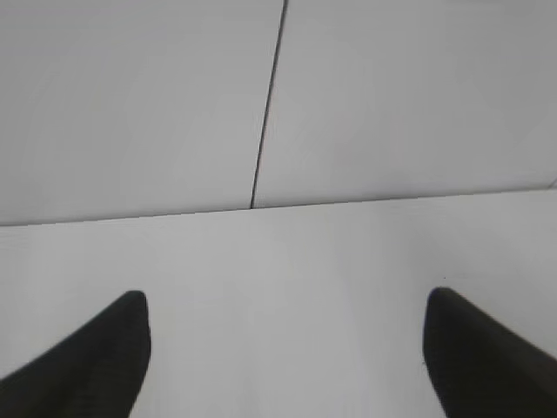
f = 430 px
(1) the point at [376, 40] or the point at [386, 160] nearer to camera
Solution: The point at [376, 40]
(2) I'd like the distance from the camera to the point at [108, 212]. I need it in inches. Roughly is fine.
Solution: Roughly 18 inches
(3) Depth estimate for the point at [358, 165], please. I need it in inches. Roughly is fine.
Solution: Roughly 18 inches
(4) Depth reading at the point at [78, 293]? I need it in inches. Roughly is fine.
Solution: Roughly 15 inches
